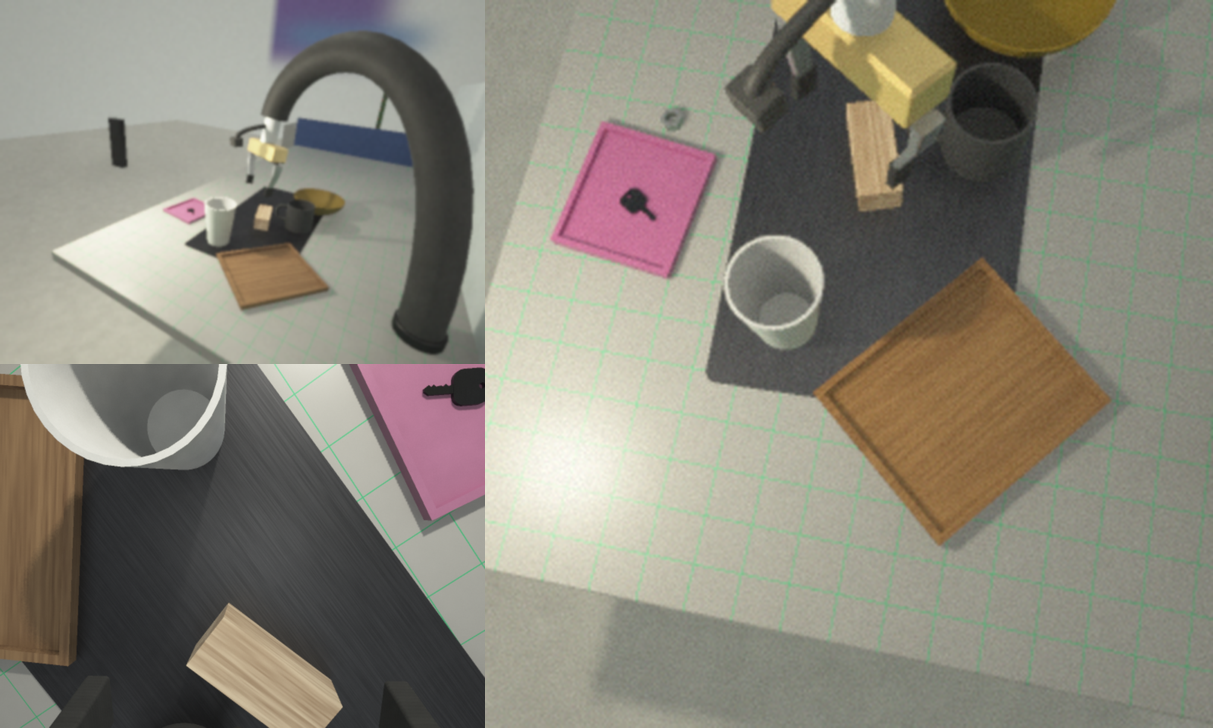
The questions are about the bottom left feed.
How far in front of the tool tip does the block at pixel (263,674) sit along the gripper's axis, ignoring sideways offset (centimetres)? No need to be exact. It's 8 centimetres.
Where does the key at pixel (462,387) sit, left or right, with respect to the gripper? It's right for the key at pixel (462,387).
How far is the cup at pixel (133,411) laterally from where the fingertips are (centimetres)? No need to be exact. My estimate is 7 centimetres to the left.
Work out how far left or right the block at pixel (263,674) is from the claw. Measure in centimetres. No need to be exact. About 1 centimetre to the right.
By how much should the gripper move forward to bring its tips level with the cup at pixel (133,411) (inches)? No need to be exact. 5 inches more.
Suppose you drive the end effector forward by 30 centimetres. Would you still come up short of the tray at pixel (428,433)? no
